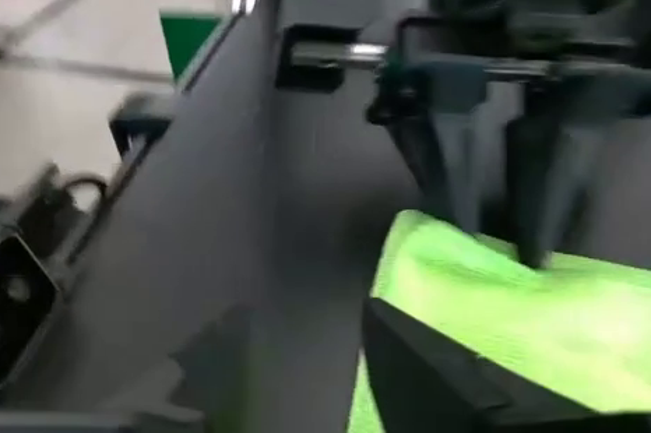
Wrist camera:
Along its own axes, the gripper should go toward the green towel near column 591, row 326 by 111 mm to the right and 33 mm down.
The approach depth from the fingertips to the green towel near column 591, row 326 is about 51 mm.
